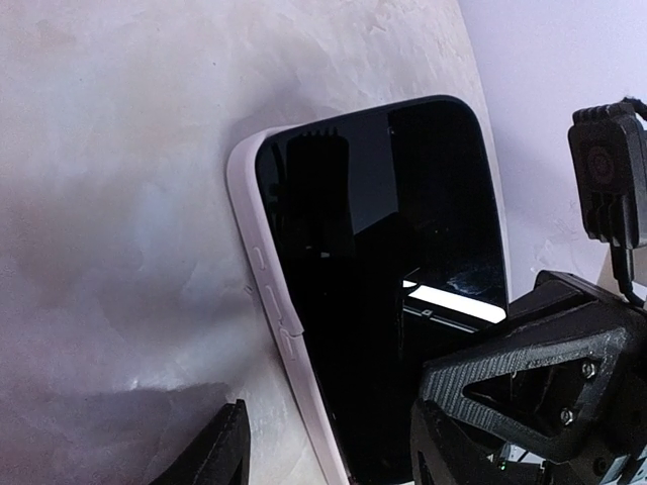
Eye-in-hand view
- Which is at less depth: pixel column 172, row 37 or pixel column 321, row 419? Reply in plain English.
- Weighing pixel column 172, row 37 against pixel column 321, row 419 for camera distance, the nearer is pixel column 172, row 37.
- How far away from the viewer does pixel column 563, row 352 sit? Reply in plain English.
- The camera's distance to pixel column 563, row 352 comes out to 9.5 cm.
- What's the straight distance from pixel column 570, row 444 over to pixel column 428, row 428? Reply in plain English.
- Between pixel column 570, row 444 and pixel column 428, row 428, the distance is 8.0 cm.
